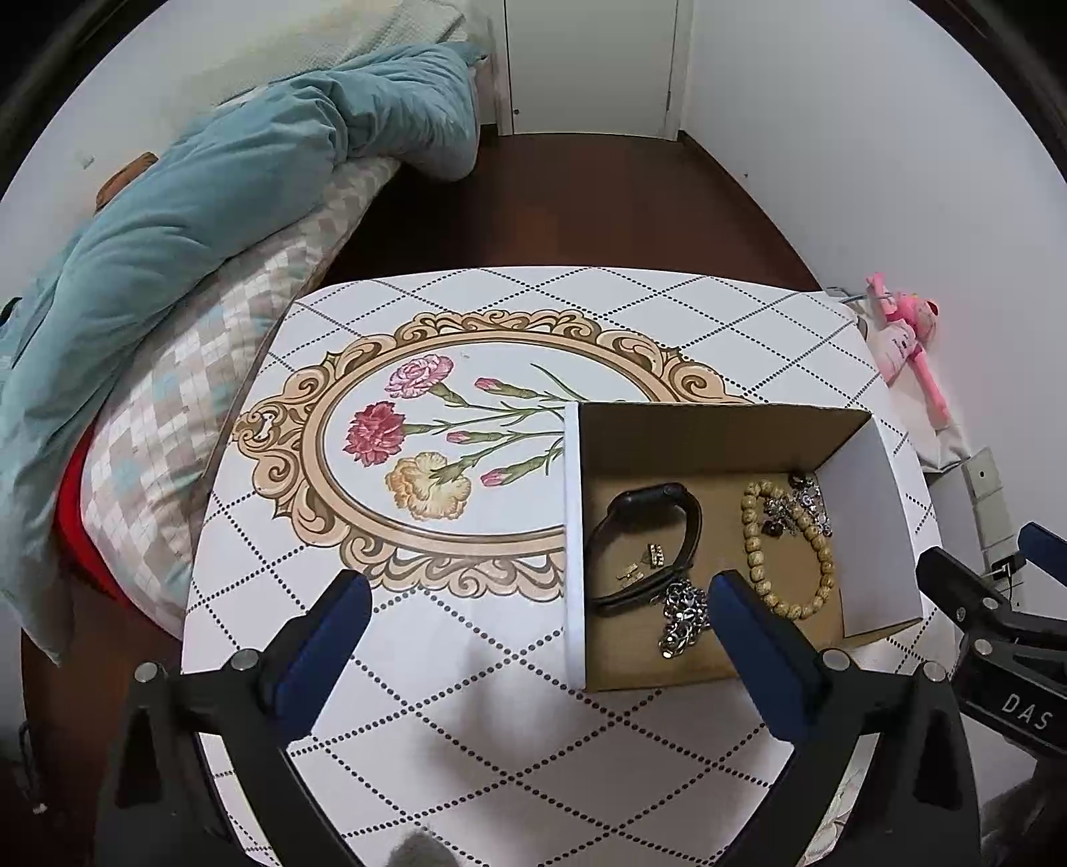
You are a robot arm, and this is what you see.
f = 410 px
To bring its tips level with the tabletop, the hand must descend 81 mm.
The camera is 213 mm above the tabletop.
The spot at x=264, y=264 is 16 mm above the tabletop.
